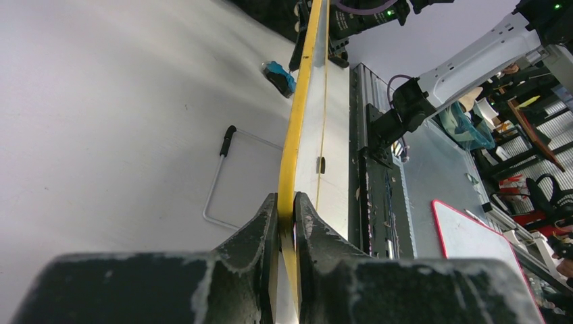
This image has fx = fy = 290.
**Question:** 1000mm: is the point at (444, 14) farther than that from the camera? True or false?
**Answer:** False.

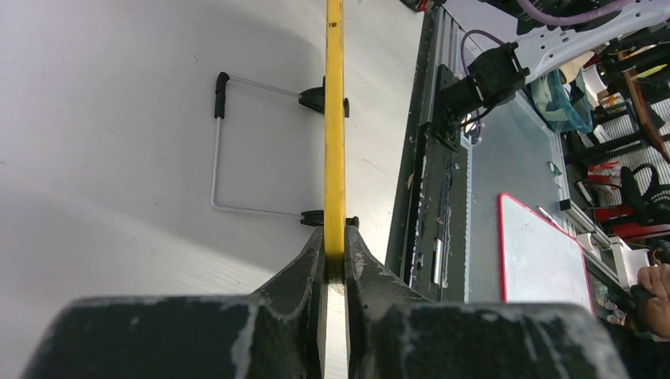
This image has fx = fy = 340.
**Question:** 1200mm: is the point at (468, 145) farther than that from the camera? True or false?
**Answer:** False.

